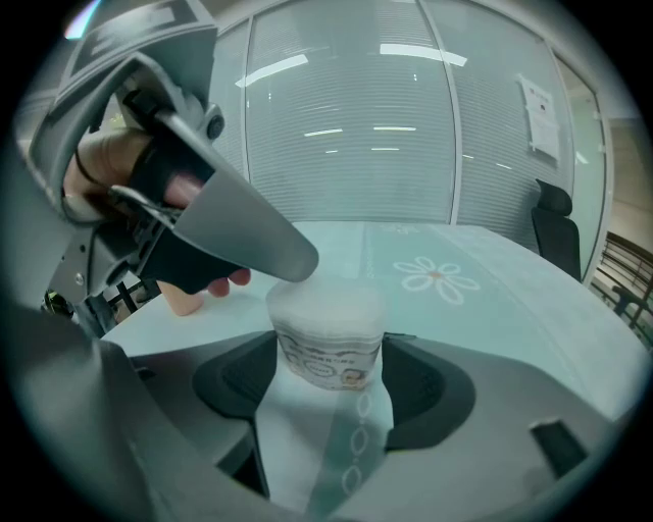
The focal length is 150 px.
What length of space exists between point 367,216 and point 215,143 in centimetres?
108.7

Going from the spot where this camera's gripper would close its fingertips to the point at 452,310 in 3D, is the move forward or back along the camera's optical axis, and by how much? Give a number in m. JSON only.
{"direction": "forward", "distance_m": 0.057}

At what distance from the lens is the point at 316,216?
0.787 meters

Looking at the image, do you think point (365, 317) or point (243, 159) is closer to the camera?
point (365, 317)

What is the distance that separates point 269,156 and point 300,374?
930 millimetres

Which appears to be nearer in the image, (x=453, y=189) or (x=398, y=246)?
(x=398, y=246)

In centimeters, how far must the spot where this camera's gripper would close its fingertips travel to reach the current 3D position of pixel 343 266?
20.4

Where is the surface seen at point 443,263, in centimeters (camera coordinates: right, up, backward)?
(24.4, -1.0, -28.0)

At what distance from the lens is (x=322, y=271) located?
0.288 metres

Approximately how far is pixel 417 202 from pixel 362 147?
35.8cm

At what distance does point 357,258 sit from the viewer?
33.3 cm

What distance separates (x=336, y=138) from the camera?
0.608m

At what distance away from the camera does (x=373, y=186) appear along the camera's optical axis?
65.9 centimetres

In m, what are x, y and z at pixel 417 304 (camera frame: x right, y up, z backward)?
(0.122, -0.061, -0.186)

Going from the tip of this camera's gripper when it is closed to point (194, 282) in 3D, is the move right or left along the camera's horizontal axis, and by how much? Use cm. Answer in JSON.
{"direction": "left", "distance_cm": 10.1}

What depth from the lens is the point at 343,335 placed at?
74 millimetres

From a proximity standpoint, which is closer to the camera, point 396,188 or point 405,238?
point 405,238

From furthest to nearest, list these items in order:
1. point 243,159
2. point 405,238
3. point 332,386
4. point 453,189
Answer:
point 243,159, point 453,189, point 405,238, point 332,386

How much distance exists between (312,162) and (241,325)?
75.5cm

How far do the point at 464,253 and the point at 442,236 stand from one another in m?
0.160

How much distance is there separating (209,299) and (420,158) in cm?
87.0

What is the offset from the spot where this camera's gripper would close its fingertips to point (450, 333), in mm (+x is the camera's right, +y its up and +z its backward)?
(143, -30, -27)

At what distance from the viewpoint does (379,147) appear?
582mm

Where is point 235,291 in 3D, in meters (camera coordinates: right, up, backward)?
(-0.159, -0.056, -0.240)

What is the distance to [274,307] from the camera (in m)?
0.092

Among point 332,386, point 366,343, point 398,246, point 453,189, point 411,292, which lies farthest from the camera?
point 453,189

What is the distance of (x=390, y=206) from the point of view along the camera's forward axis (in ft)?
2.214
